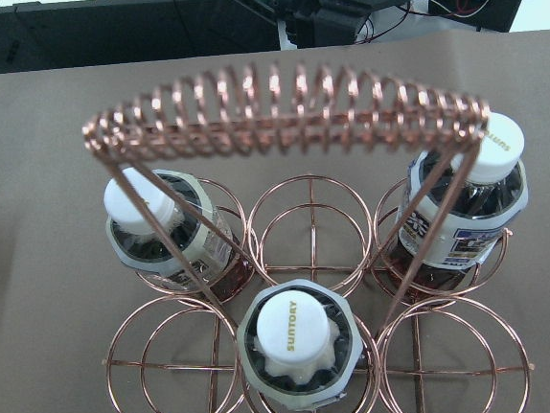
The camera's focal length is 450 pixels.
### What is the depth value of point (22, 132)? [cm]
About 50.1cm.

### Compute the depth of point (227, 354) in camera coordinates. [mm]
It's roughly 391mm from the lens.

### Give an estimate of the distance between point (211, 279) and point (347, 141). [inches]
That's roughly 8.2in.

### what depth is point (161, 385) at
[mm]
Roughly 388mm from the viewpoint.

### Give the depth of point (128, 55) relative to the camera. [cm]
Somewhere near 55.5cm.

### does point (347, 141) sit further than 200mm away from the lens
Nope.

